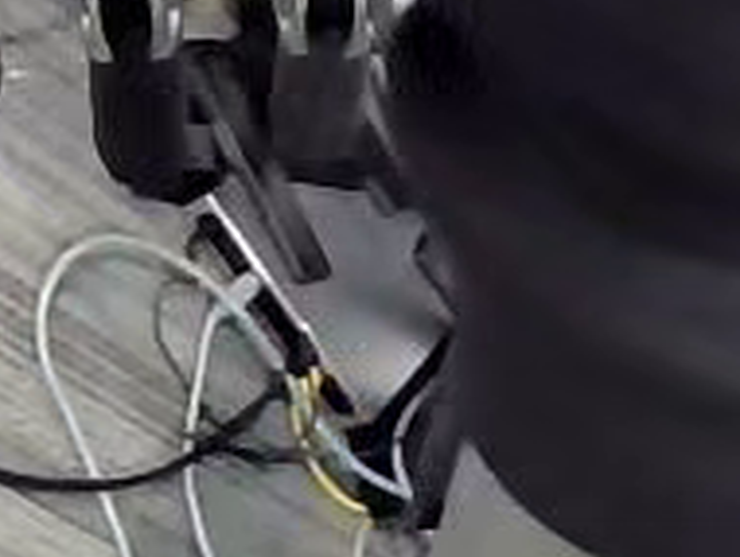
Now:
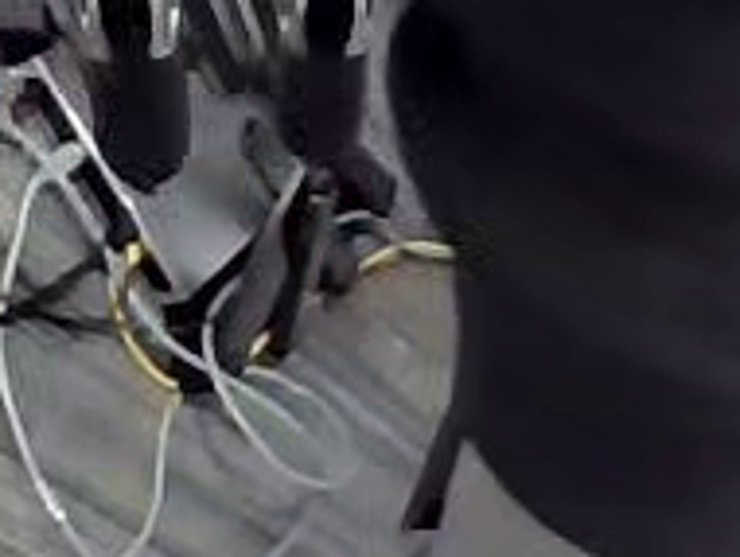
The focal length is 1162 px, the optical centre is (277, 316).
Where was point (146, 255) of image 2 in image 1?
[326, 378]
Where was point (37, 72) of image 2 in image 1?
[208, 208]
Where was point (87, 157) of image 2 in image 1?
[262, 286]
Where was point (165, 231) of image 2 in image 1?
[343, 353]
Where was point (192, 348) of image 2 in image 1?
[382, 471]
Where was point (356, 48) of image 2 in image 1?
on the gripper
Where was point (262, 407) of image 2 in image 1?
hidden
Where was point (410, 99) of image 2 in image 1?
on the gripper
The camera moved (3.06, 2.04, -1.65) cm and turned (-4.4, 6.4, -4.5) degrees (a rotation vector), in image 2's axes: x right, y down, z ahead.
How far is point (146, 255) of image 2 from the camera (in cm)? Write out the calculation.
Match in image 1: (326, 378)
Lens distortion: small
With the camera's turn undone = (326, 378) rotated by (4.4, -6.4, 4.5) degrees = (195, 287)
Shift in x = 195 - 146 = 49 px
Pixels from centre = 195 - 277 = -82 px
Depth = (focal length * move right - pixels from centre * move ahead) / shift = (1162 * 3.06 - (-82) * (-1.65)) / 49 = (3555.72 - 135.3) / 49 = 3420.42 / 49 = 69.8 cm
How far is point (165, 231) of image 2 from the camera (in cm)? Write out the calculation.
Match in image 1: (343, 353)
Lens distortion: small
With the camera's turn undone = (343, 353) rotated by (4.4, -6.4, 4.5) degrees = (214, 264)
Shift in x = 214 - 165 = 49 px
Pixels from centre = 214 - 277 = -63 px
Depth = (focal length * move right - pixels from centre * move ahead) / shift = (1162 * 3.06 - (-63) * (-1.65)) / 49 = (3555.72 - 103.95) / 49 = 3451.77 / 49 = 70.4 cm
